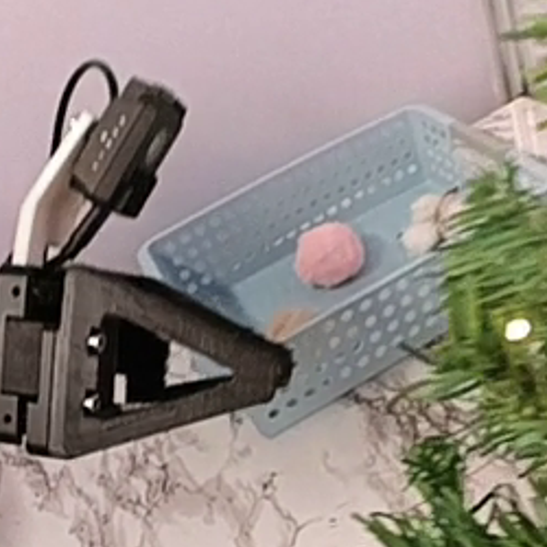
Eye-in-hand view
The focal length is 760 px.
The real width of the pink pompom is roughly 58 millimeters.
In camera coordinates, the light blue basket has a depth of 675 millimeters.
As the crow flies, the pink pompom at (329,250) to the light blue basket at (226,257) is 102 millimeters.
